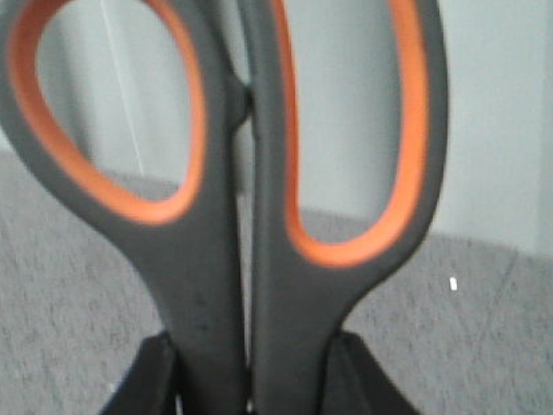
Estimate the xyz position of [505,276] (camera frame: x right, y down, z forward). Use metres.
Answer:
(0.132, 0.040, 0.383)

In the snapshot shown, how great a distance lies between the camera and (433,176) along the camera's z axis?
0.11m

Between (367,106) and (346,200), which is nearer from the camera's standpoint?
(367,106)

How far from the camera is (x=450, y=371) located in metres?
0.32

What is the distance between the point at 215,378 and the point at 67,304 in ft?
0.99

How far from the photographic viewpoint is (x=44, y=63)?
0.55 m

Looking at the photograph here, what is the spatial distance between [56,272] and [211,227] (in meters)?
0.34

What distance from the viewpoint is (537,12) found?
32.8 centimetres

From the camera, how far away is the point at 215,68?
0.327 feet

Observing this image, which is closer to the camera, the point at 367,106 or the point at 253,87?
the point at 253,87

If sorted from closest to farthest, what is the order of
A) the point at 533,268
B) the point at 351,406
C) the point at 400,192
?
the point at 351,406 → the point at 400,192 → the point at 533,268

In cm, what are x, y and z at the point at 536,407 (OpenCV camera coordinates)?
(11.6, 8.9, 29.8)

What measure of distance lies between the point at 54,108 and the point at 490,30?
1.235 feet

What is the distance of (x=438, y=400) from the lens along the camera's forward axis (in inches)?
11.99

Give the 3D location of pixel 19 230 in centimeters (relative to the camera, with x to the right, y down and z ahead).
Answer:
(-18.4, 1.6, 46.4)

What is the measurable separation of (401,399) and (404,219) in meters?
0.03

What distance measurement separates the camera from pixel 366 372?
3.80 inches

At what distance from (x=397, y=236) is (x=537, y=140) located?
0.930ft

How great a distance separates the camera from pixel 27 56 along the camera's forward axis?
0.316ft

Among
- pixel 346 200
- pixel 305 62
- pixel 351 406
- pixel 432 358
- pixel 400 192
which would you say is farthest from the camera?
pixel 346 200

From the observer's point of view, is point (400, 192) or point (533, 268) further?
point (533, 268)

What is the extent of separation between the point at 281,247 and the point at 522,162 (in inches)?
11.93

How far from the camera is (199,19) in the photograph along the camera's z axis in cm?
9.8
